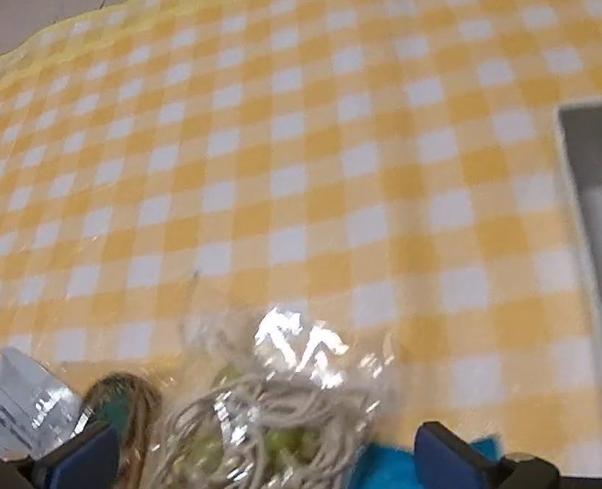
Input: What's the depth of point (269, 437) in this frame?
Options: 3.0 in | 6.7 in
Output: 6.7 in
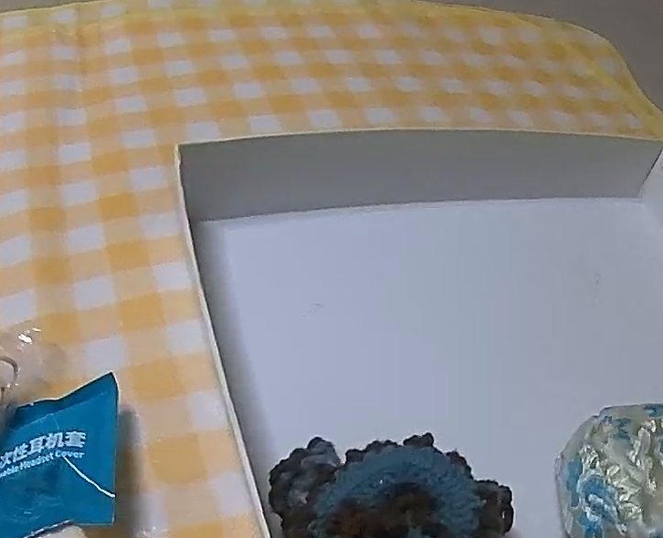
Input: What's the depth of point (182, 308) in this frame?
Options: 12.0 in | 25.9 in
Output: 12.0 in
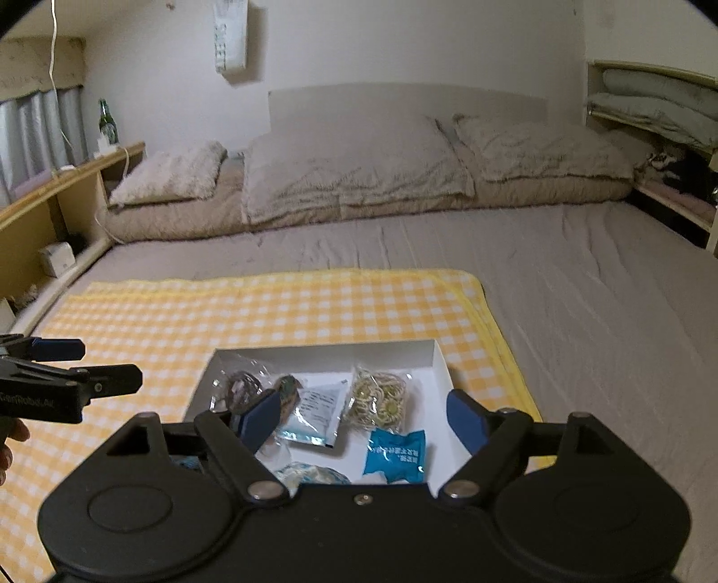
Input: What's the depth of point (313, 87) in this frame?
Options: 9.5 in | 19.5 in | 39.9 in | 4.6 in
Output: 39.9 in
